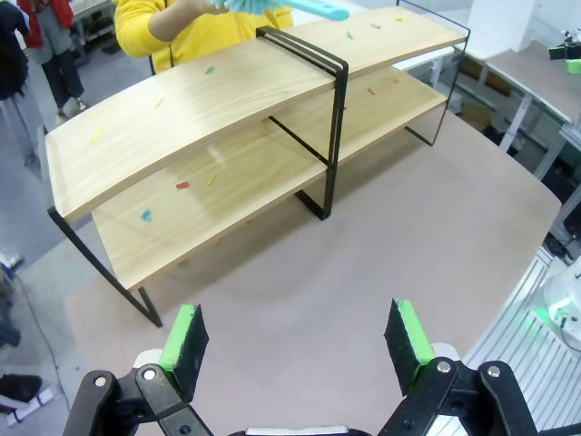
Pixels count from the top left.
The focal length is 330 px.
Input: Give me the range from the camera to the spot at pixel (x=257, y=24).
Output: Looks like 76.3 cm.
Input: The spot at pixel (x=477, y=281) or the spot at pixel (x=481, y=123), farther from camera?
Output: It would be the spot at pixel (x=481, y=123).
Input: From where the camera stands, is the spot at pixel (x=278, y=326) or the spot at pixel (x=398, y=82) closer?
Output: The spot at pixel (x=278, y=326) is closer to the camera.
Input: Determine whether the spot at pixel (x=308, y=368) is positioned at a distance of less than 100 cm from the camera. Reply YES or NO.
Output: YES
Input: How far off is the spot at pixel (x=68, y=173) from the spot at pixel (x=398, y=82)?
Output: 73.9 cm
Input: Guess how far the spot at pixel (x=68, y=173) is from the lens.
Output: Somewhere near 32.8 cm.
Input: The spot at pixel (x=257, y=24) to the spot at pixel (x=481, y=123), how far?
Output: About 224.5 cm.
Input: How far is the spot at pixel (x=477, y=281) to the spot at pixel (x=308, y=368)?
Output: Around 39.6 cm, point to point.
